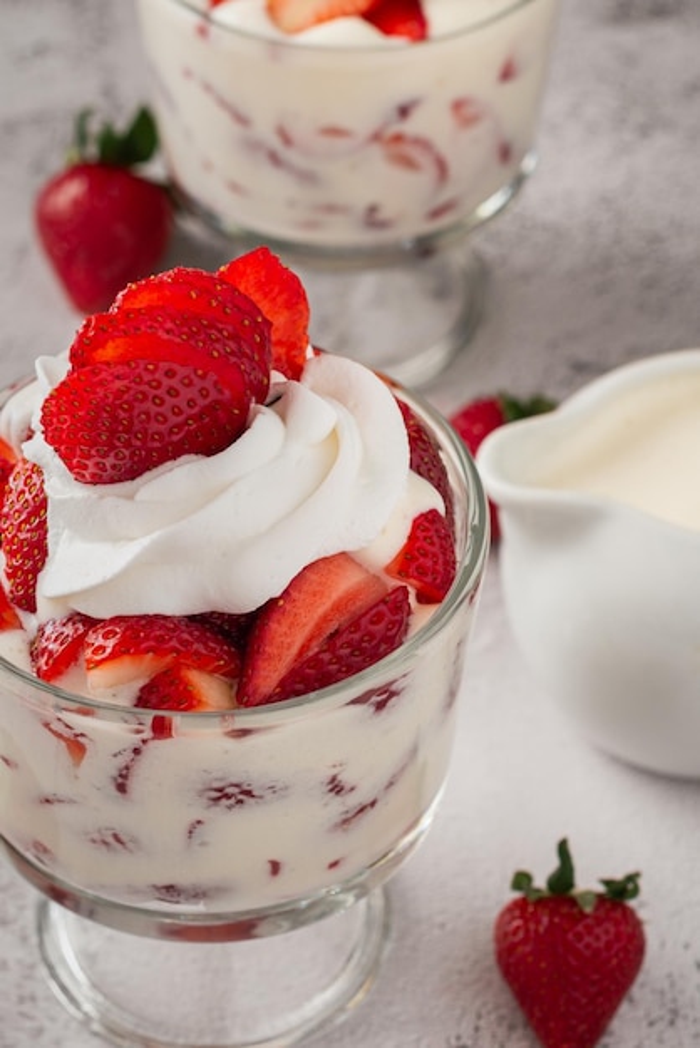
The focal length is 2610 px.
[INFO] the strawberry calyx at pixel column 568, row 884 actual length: 1in
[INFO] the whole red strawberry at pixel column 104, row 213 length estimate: 2in
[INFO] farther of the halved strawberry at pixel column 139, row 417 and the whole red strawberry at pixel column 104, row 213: The whole red strawberry
